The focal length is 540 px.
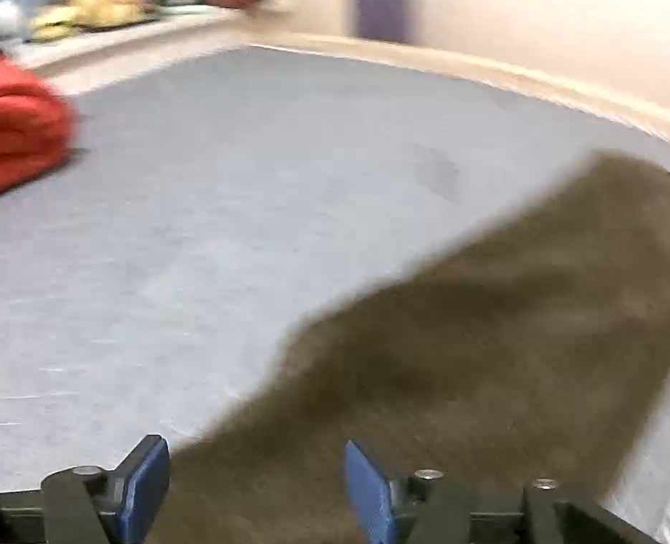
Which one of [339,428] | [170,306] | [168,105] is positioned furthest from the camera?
[168,105]

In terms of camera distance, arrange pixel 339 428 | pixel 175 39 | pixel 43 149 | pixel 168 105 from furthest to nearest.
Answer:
1. pixel 175 39
2. pixel 168 105
3. pixel 43 149
4. pixel 339 428

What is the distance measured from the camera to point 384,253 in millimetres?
564

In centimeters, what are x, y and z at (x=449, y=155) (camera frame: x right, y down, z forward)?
(17.6, -17.7, 79.3)

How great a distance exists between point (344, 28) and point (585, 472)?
171.8 cm

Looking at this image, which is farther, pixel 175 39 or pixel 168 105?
pixel 175 39

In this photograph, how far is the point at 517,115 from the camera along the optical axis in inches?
38.66

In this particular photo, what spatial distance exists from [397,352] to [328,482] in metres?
0.127

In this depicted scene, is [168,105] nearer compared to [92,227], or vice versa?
[92,227]

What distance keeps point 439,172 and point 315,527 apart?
0.563 metres

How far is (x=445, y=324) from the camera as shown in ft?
1.406

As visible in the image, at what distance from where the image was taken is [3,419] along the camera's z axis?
0.360 metres

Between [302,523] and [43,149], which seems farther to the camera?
[43,149]

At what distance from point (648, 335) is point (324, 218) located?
37.8 cm

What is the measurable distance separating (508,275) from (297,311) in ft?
0.662

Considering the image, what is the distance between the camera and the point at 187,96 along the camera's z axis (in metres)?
1.168

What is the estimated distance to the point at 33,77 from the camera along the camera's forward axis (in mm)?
761

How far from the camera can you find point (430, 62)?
1.284 m

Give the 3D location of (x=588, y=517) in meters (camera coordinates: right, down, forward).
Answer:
(0.048, 0.043, 0.083)

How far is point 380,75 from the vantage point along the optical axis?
1.267 meters

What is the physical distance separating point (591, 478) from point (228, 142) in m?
0.759

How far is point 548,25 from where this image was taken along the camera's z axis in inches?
54.46

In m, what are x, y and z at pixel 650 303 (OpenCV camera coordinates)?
(0.305, 0.021, 0.453)
